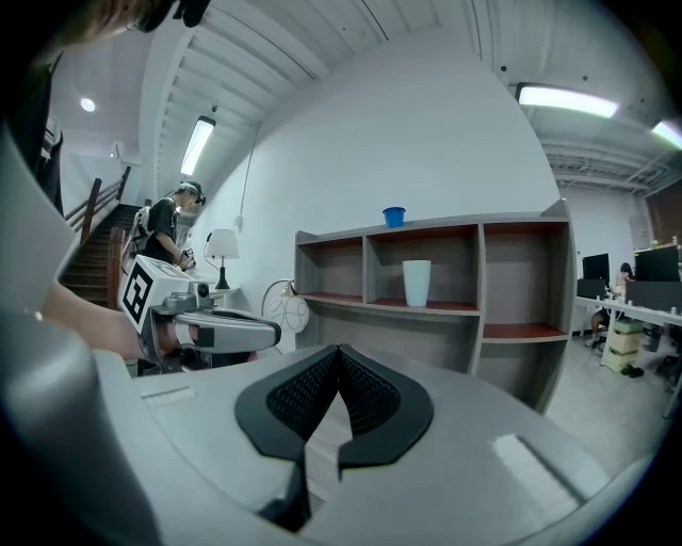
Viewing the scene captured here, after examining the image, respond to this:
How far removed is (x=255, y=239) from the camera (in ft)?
3.674

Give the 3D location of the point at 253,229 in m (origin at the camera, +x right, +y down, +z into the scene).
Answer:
(-0.695, -0.312, 1.151)

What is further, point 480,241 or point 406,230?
point 406,230

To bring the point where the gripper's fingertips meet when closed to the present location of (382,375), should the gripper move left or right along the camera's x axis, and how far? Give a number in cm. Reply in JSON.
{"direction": "right", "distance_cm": 2.5}

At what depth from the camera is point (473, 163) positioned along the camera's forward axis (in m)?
0.395

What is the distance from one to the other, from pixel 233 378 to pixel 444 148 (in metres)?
0.752

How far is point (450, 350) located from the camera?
429 mm

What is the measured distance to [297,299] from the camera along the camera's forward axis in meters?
0.483

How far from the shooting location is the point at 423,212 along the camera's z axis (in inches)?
19.73

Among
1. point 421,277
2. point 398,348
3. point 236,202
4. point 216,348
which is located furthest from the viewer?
point 236,202

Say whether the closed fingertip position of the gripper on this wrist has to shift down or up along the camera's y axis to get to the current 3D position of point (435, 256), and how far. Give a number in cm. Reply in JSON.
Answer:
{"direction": "up", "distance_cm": 9.5}

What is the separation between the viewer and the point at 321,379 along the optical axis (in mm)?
80

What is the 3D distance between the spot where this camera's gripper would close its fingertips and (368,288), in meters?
0.381

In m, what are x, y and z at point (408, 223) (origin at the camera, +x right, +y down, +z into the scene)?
(0.226, -0.156, 0.510)

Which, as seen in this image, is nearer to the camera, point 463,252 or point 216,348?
point 216,348

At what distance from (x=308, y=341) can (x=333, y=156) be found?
91.7cm

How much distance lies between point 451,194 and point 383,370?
1.941 ft

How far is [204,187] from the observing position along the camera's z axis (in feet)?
8.025

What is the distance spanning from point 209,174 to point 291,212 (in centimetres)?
272.7

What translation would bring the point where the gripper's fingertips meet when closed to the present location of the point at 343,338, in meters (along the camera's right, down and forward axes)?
(0.015, 0.240, 0.546)

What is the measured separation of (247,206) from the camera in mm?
1243

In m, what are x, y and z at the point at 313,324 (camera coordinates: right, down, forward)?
(-0.129, 0.254, 0.714)

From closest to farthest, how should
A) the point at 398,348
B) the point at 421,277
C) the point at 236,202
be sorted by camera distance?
the point at 421,277 < the point at 398,348 < the point at 236,202

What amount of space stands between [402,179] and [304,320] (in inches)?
23.79

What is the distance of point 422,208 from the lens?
0.502m

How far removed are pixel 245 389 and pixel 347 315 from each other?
2.019 feet

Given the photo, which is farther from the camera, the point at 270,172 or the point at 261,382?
the point at 270,172
